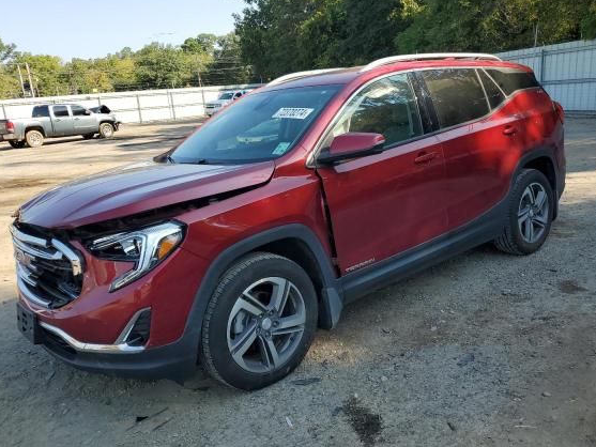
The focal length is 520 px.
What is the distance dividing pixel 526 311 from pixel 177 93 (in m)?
44.7

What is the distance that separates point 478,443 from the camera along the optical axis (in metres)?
2.54

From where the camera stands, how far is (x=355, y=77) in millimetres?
3619

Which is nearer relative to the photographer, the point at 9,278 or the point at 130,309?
the point at 130,309

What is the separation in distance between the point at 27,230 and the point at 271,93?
6.67 ft

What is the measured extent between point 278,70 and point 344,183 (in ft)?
168

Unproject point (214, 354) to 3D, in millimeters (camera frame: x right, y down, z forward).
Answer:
(-452, 708, 2808)

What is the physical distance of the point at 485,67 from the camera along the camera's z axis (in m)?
4.59

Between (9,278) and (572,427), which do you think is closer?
(572,427)

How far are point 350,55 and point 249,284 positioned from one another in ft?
130

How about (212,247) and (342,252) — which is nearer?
(212,247)

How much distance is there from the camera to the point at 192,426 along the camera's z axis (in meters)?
2.84

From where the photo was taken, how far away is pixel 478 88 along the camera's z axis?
443 centimetres

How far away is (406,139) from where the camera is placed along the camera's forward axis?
3.74 metres

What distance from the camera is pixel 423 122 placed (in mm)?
3876

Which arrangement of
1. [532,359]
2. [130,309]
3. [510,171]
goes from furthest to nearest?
1. [510,171]
2. [532,359]
3. [130,309]

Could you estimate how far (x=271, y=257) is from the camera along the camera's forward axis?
9.87ft

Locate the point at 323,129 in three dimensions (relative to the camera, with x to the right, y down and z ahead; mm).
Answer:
(161, -591, 3300)

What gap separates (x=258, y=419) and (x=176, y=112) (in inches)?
1781

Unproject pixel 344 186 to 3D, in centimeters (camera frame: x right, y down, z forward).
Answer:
(29, -23, 330)

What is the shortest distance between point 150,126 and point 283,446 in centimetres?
3602

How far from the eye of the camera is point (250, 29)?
2145 inches

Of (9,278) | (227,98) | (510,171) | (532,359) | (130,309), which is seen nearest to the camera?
(130,309)
